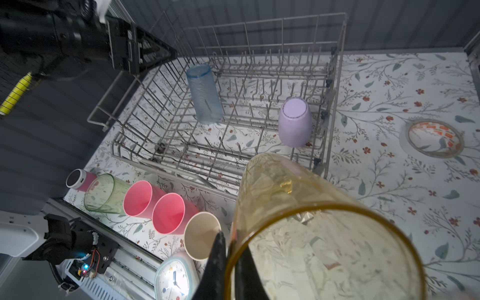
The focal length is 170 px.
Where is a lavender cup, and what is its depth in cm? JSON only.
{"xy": [295, 114], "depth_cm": 32.9}
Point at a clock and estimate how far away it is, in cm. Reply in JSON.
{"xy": [175, 277], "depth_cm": 36.9}
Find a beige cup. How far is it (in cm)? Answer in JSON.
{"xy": [204, 225], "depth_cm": 37.2}
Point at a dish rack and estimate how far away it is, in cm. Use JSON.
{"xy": [200, 155], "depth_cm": 52.9}
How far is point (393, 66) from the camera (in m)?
0.482
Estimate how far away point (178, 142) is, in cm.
58.0
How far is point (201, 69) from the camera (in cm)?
43.4
